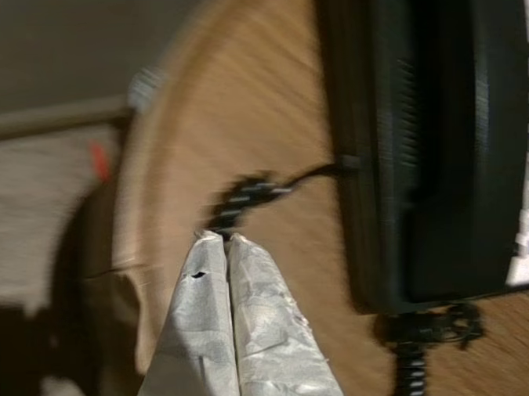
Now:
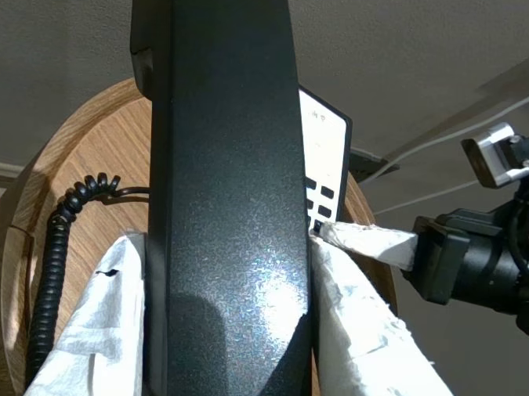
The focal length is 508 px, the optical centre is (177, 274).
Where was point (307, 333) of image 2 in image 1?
on the gripper
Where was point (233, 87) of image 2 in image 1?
moved
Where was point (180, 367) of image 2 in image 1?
moved
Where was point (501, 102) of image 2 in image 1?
out of view
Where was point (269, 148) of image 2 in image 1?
moved
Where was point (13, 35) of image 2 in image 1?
out of view
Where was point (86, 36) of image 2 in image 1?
out of view
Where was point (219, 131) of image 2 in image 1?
moved
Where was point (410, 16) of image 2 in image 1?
out of view
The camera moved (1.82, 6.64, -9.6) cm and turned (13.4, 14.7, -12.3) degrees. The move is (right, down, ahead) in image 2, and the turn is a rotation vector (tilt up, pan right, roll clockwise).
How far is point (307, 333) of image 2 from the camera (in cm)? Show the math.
Same point in image 1: it moves with the camera, so can't triangulate
Depth ≈ 9.7 cm
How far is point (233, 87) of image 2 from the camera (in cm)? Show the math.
Same point in image 1: it moved, so can't triangulate
Depth ≈ 11.0 cm
